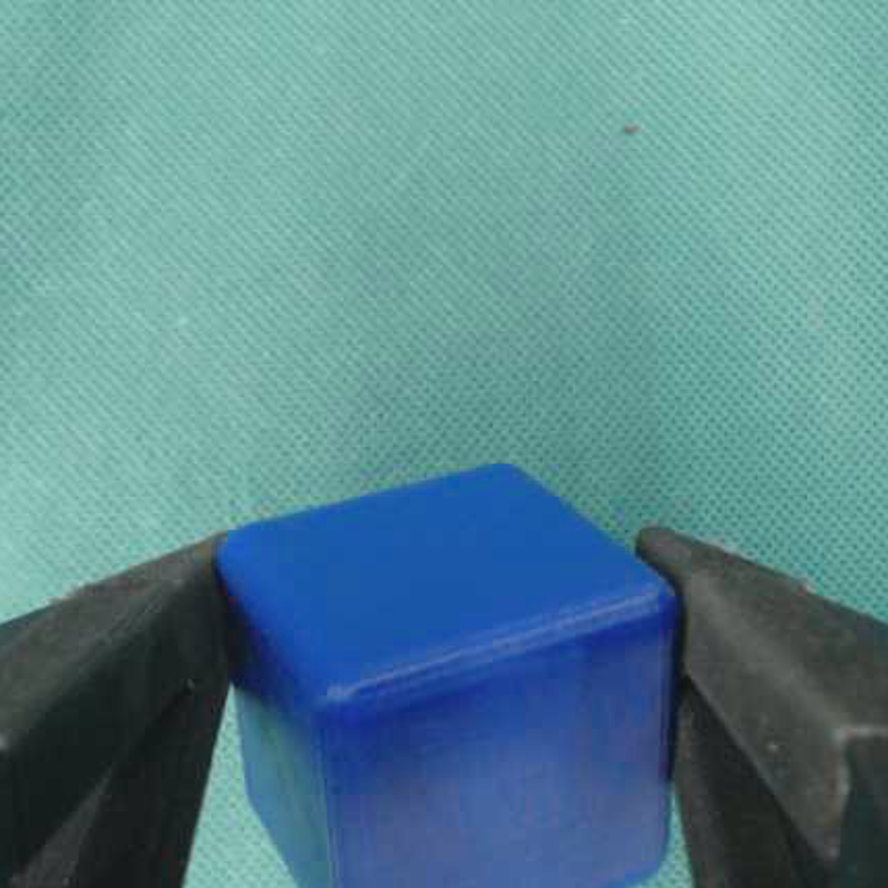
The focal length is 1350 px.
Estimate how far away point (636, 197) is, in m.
0.199
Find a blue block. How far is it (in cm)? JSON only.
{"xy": [450, 715], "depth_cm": 12.2}
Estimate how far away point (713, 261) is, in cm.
19.9
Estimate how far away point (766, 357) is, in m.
0.199
